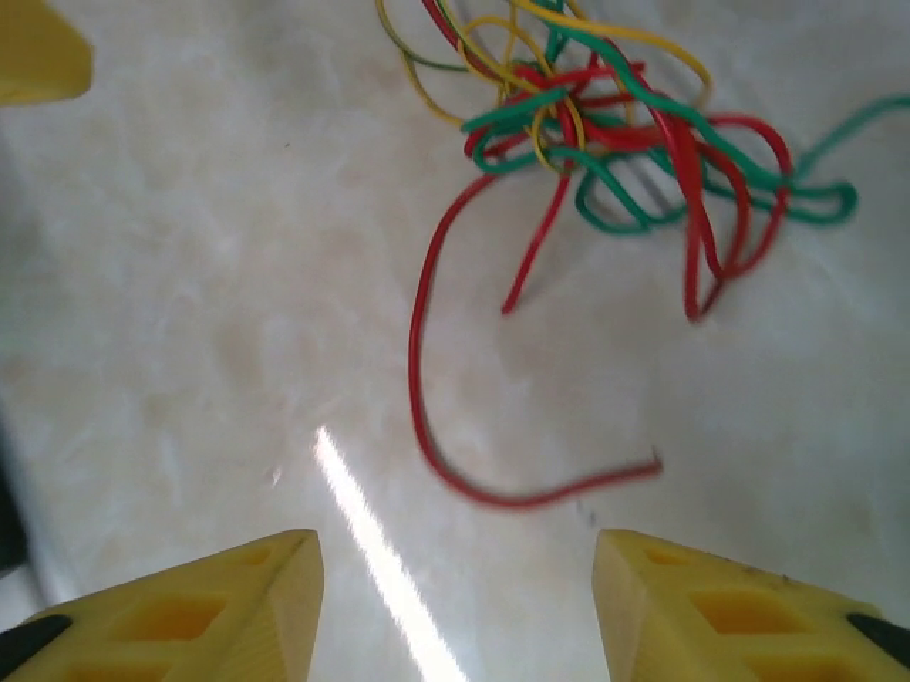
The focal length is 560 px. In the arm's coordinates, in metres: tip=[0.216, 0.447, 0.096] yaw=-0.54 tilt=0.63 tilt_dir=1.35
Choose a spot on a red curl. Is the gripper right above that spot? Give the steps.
Red curl: at (457, 483)
Going straight down, the gripper lands at: (516, 496)
Gap right in the picture ≈ -0.019 m
Gap up in the picture ≈ 0.004 m
Picture right, in the arm's axes = (cos(yaw), sin(yaw)) = (cos(-0.54), sin(-0.54)) = (0.858, -0.514)
Picture up, in the arm's axes = (-sin(yaw), cos(yaw)) = (0.514, 0.858)
Move = gap right × picture right + gap up × picture up = -0.019 × (0.858, -0.514) + 0.004 × (0.514, 0.858) = (-0.014, 0.013) m
Target = tip + move = (0.216, 0.447) + (-0.014, 0.013) = (0.202, 0.460) m
Distance to move = √((-0.014)² + 0.013²) = 0.019 m
Lined up (within 0.02 m)? 0.019 < 0.02, so yes
